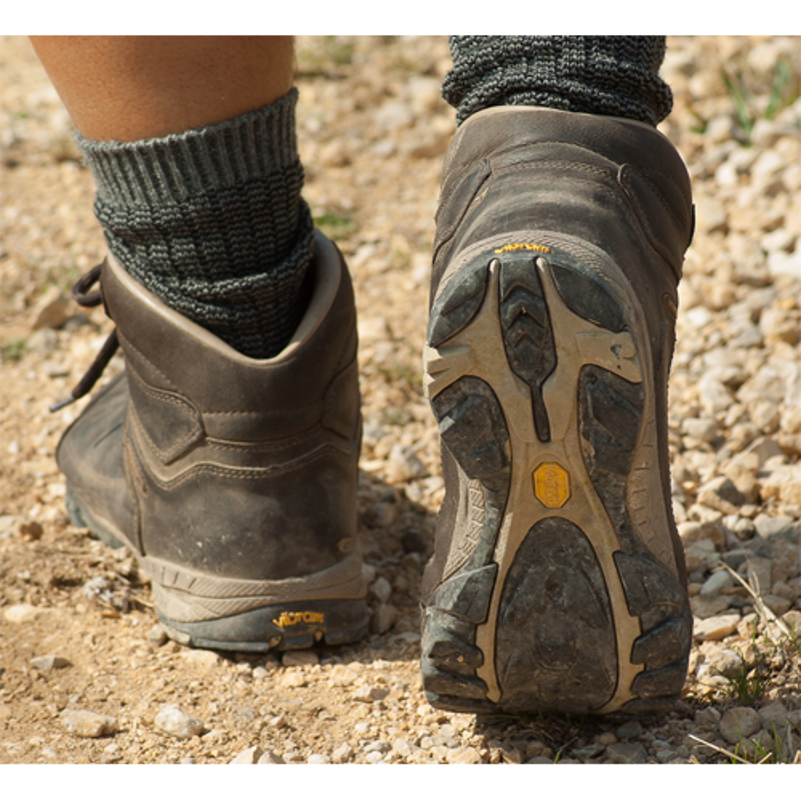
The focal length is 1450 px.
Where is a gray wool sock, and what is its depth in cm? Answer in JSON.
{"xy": [213, 225], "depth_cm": 59.0}
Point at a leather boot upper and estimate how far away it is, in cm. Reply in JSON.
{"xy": [228, 438], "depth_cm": 60.1}
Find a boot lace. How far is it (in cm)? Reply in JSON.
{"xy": [106, 348], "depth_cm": 69.6}
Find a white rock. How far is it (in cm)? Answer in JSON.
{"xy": [88, 723], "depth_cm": 56.4}
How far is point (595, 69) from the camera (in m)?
0.53
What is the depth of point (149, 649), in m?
0.62
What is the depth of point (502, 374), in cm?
49.0
